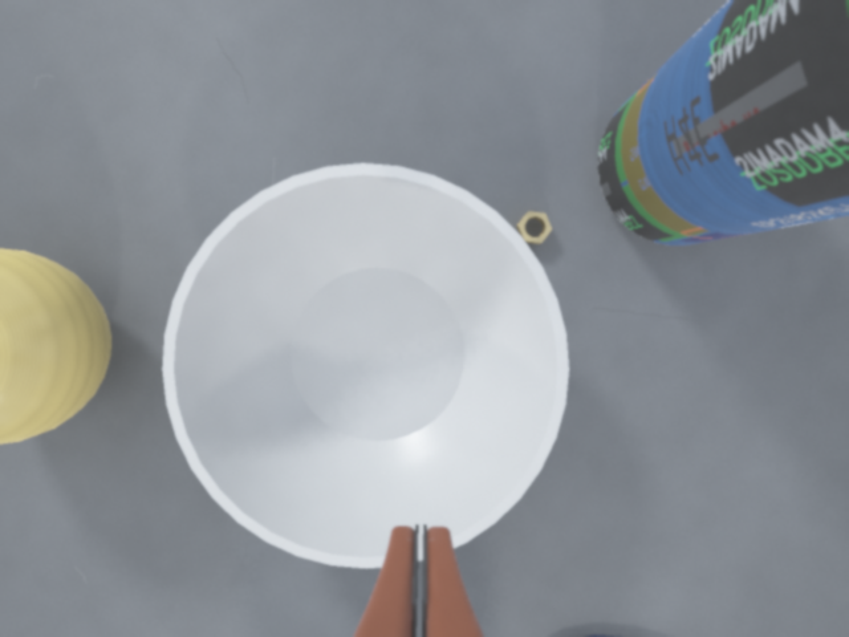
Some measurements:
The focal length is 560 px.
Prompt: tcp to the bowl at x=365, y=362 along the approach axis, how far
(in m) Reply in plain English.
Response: Around 0.079 metres forward.

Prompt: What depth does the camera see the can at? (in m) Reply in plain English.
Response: The depth is 0.103 metres.

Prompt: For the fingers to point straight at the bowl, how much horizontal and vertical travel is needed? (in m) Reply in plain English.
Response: Go 0.019 metres to the left and 0.025 metres up.

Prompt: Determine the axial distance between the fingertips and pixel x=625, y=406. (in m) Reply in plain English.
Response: I'd say 0.082 metres.

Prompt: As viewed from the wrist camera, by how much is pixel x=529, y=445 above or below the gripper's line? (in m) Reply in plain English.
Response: 0.006 metres up in the tool frame.

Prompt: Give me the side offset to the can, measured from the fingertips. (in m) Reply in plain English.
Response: Probably 0.058 metres to the right.

